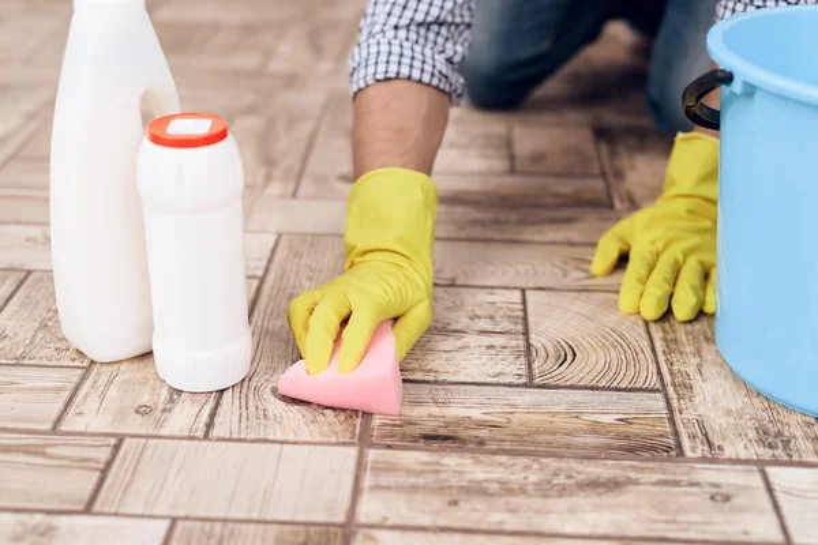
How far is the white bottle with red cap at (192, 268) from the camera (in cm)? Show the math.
Edge pixels: (187, 112), (199, 391)
Actual size ≈ 20.3 cm
Size in pixels = √((199 − 187)² + (391 − 112)²) = 279 px
Focal length ≈ 1930 px
Depth = focal length × actual size / size in pixels = 1930 × 20.3 / 279 = 140.4 cm
